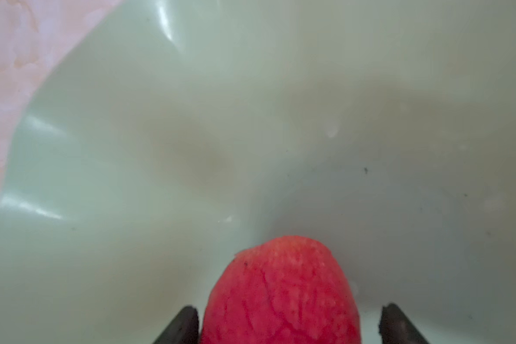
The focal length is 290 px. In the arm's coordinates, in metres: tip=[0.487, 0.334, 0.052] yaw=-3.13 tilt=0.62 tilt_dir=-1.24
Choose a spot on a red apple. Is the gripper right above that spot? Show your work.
Red apple: pixel (281, 327)
Going straight down, the gripper lands at: (283, 321)
Error right in the picture: about 0.004 m
Error up in the picture: about 0.006 m, after correcting for the viewing angle (in raw pixels, the point is below the landing spot)
Picture right, in the arm's axes = (cos(yaw), sin(yaw)) = (cos(-3.13), sin(-3.13)) = (-1.000, -0.012)
Picture up, in the arm's axes = (-sin(yaw), cos(yaw)) = (0.012, -1.000)
Move = error right * picture right + error up * picture up = 0.004 * (-1.000, -0.012) + 0.006 * (0.012, -1.000) = (-0.004, -0.006) m
Goal = tip + move = (0.487, 0.334) + (-0.004, -0.006) = (0.483, 0.328) m
Distance to move = sqrt((-0.004)^2 + (-0.006)^2) = 0.007 m
Lined up (within 0.02 m)? 0.007 < 0.02, so yes
